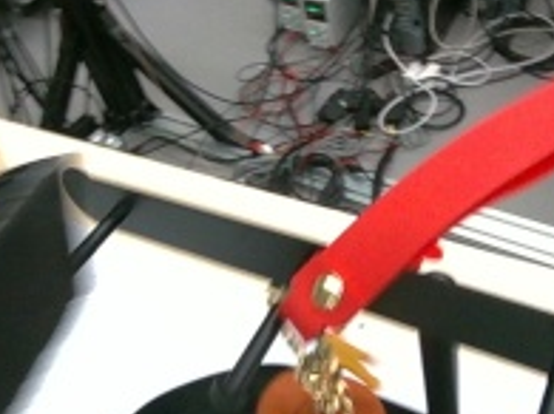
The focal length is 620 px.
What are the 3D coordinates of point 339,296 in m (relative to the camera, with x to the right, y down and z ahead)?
(0.015, 0.021, 0.147)

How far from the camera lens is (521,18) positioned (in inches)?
56.98

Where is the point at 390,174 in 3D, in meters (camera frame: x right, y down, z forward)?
(0.234, -0.069, 1.265)

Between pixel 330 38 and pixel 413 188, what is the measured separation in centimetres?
147.3

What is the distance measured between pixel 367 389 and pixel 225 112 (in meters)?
1.352

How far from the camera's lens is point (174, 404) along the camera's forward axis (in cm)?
32.3

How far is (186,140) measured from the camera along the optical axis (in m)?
1.438

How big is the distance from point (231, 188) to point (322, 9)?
114.2 cm

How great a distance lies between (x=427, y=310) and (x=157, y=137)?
1362mm

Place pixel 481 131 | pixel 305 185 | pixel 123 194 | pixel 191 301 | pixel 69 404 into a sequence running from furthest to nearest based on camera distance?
pixel 305 185 → pixel 191 301 → pixel 69 404 → pixel 123 194 → pixel 481 131

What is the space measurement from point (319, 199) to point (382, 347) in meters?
0.902

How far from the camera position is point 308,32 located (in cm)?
159.2

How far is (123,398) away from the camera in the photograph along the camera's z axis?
14.02 inches

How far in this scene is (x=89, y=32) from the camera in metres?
1.291

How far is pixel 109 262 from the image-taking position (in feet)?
1.390

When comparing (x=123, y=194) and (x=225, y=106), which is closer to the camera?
(x=123, y=194)

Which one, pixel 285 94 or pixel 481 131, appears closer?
pixel 481 131

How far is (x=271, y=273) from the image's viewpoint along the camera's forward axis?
6.77 inches

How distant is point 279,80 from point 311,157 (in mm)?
314

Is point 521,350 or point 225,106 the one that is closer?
point 521,350

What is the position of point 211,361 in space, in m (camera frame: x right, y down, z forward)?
(-0.037, 0.087, 0.359)

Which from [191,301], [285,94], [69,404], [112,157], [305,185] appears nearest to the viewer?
[69,404]

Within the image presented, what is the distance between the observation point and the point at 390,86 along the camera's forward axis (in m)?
1.423
